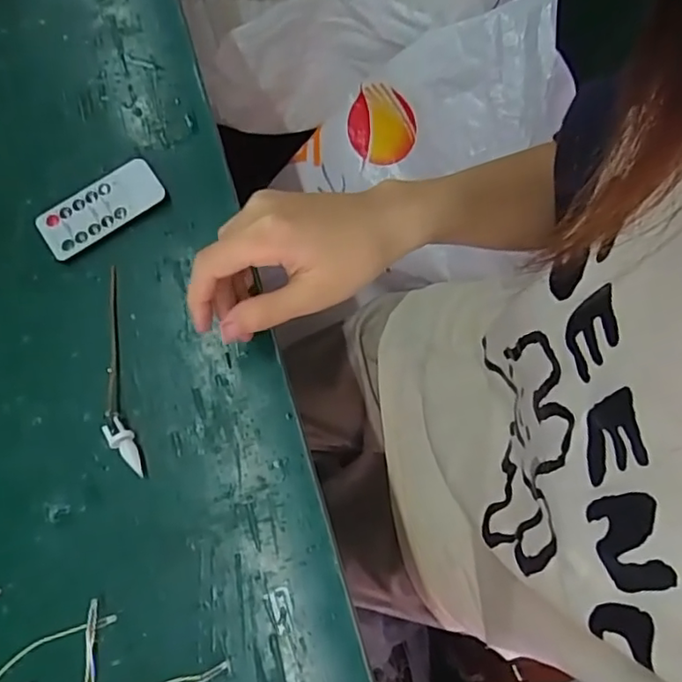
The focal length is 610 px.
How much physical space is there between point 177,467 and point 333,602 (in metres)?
0.122

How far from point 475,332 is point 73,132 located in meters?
0.375

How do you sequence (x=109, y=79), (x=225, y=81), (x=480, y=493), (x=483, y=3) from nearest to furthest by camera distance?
(x=109, y=79) < (x=480, y=493) < (x=225, y=81) < (x=483, y=3)

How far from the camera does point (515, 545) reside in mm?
400

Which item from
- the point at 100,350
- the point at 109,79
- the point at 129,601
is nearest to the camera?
the point at 129,601

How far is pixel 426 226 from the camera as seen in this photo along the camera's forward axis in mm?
349

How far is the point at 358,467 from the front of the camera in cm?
65.7

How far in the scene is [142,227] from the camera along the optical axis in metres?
0.408

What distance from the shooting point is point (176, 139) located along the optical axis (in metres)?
0.425

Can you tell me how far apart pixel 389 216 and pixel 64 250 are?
0.222 metres

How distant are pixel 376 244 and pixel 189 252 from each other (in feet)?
0.468

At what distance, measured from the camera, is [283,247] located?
0.995ft

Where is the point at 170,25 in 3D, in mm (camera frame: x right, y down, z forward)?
(-128, -237, 455)

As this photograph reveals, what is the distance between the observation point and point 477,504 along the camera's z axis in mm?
487

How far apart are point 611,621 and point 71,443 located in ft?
1.024

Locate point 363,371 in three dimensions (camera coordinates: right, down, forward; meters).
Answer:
(0.024, 0.032, 0.637)

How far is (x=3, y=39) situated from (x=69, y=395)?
0.930 feet

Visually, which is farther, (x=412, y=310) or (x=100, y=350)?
(x=412, y=310)

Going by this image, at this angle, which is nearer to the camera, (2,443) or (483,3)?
(2,443)

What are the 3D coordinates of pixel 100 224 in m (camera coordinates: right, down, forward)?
(-0.161, -0.078, 0.406)

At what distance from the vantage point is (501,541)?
0.417 m

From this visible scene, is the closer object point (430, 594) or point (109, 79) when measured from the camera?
point (109, 79)

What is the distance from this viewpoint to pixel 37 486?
368mm
